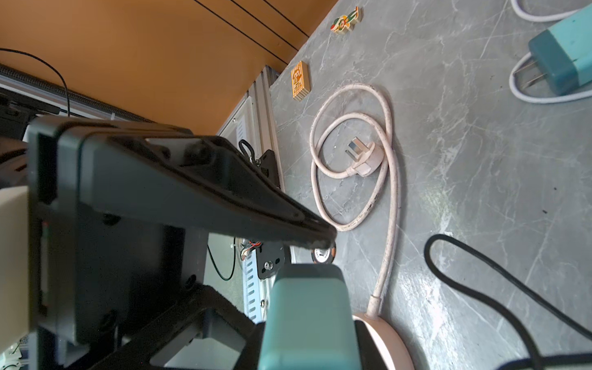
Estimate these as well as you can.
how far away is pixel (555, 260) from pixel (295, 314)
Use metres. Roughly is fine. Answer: 0.20 metres.
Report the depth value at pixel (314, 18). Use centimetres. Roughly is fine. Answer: 54 centimetres.
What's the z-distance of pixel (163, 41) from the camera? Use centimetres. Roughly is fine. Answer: 54 centimetres.
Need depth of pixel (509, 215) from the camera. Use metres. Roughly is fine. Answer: 0.20 metres.
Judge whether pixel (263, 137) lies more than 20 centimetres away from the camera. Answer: Yes.
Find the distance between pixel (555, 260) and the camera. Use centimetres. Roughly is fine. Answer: 18 centimetres.
